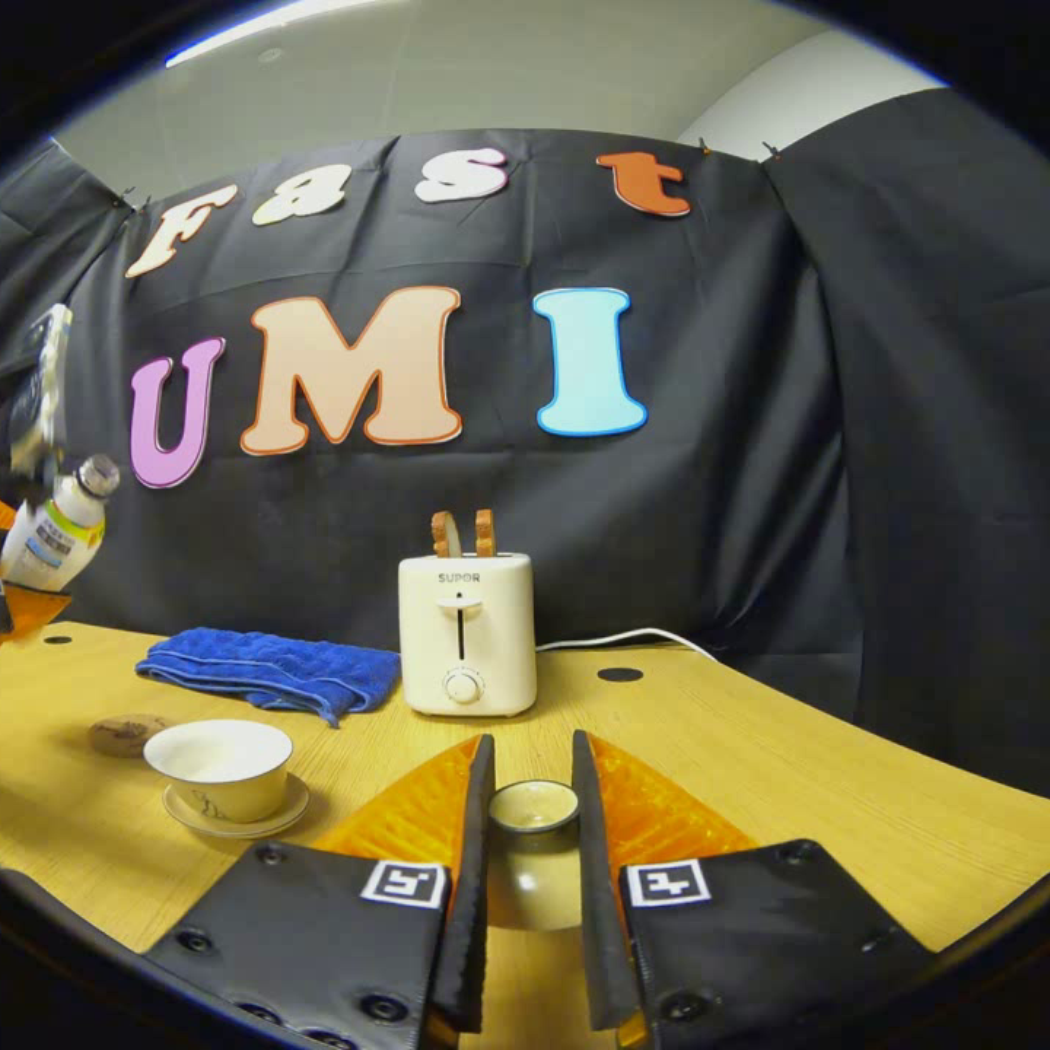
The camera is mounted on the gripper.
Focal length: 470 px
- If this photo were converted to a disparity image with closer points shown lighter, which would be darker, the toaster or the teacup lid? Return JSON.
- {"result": "the toaster"}
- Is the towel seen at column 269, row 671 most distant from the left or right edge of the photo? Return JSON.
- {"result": "right"}
